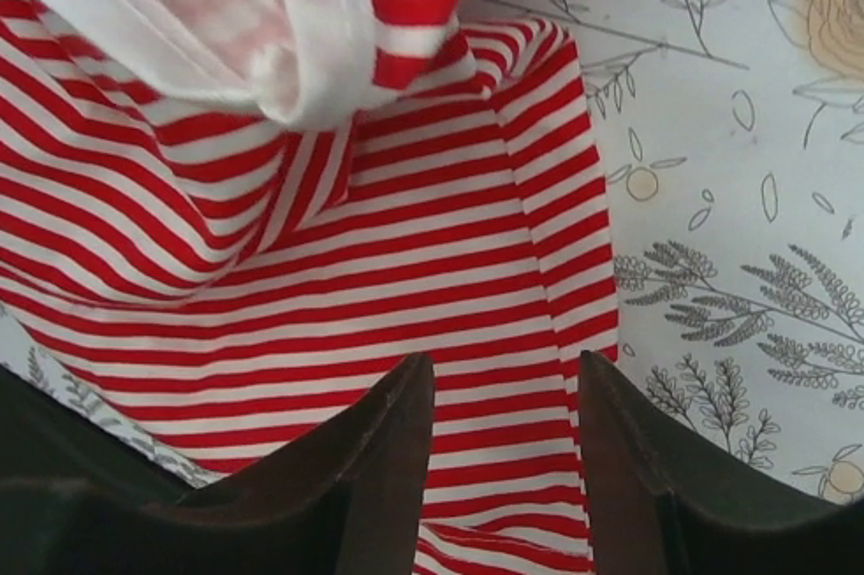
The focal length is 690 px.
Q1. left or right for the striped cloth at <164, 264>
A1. Looks like left.

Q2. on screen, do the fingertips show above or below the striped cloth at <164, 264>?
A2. The fingertips appear below the striped cloth at <164, 264> in the shot.

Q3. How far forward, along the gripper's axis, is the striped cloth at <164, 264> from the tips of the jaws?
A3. Around 3.3 cm to go.

